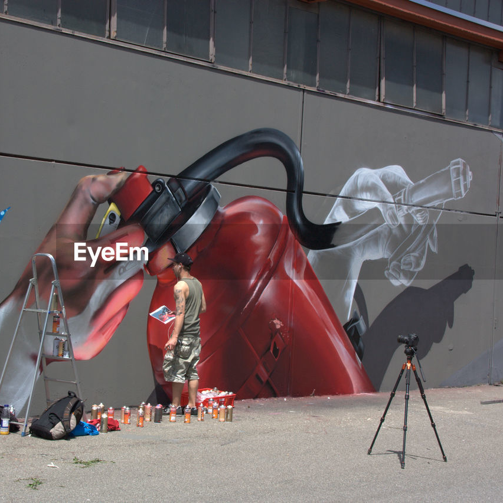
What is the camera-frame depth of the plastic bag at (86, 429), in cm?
716.0
